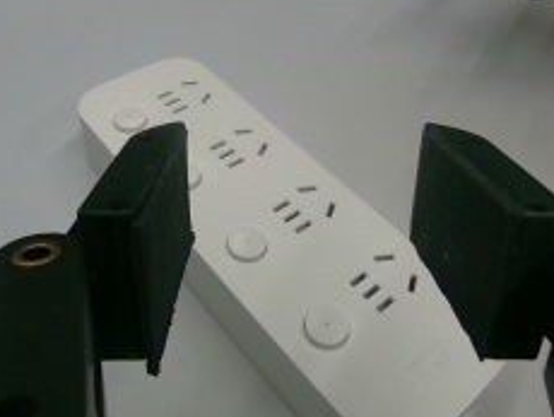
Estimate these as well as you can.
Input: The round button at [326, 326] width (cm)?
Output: roughly 1.5 centimetres
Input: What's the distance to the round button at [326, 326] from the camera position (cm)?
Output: roughly 17.0 centimetres
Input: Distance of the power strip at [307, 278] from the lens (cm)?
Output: roughly 18.4 centimetres
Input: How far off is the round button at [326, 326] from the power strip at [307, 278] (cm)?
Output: roughly 2.0 centimetres
